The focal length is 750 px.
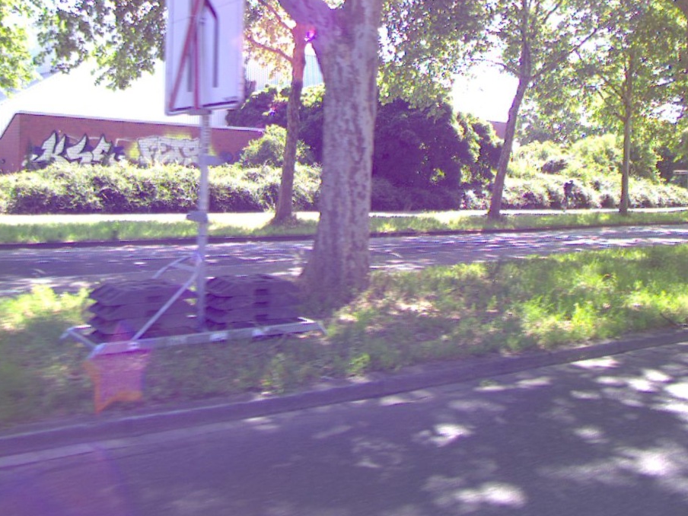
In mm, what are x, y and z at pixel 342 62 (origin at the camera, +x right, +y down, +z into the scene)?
(-22, -2046, 8134)

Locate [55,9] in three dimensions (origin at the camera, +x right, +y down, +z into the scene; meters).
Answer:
(-8.01, -6.64, 19.54)

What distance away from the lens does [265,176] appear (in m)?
32.4

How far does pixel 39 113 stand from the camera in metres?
30.9

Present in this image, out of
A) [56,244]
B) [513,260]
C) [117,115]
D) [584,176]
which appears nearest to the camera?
[513,260]

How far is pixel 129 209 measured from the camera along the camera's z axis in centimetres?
2350

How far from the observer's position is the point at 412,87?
3198cm

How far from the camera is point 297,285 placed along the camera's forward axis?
7.86 m

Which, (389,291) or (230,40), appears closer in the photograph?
(230,40)

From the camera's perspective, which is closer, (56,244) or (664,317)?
(664,317)

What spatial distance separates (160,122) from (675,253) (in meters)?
27.2

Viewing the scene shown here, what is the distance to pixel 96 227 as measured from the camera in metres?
18.1

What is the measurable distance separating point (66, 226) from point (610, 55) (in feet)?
91.8

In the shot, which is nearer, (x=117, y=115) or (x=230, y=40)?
(x=230, y=40)

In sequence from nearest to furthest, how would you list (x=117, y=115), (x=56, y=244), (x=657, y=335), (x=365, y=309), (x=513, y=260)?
(x=365, y=309) → (x=657, y=335) → (x=513, y=260) → (x=56, y=244) → (x=117, y=115)

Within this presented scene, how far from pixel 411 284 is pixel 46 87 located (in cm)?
3247

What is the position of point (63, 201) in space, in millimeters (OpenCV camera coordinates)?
(-10243, -1953, 26224)

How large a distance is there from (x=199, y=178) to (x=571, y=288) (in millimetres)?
23363

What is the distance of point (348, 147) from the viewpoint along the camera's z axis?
8.29 meters

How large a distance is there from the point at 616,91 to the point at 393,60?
47.2ft

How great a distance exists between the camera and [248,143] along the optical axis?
1485 inches

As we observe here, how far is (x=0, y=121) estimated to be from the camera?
34242mm

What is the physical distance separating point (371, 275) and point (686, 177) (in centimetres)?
6607
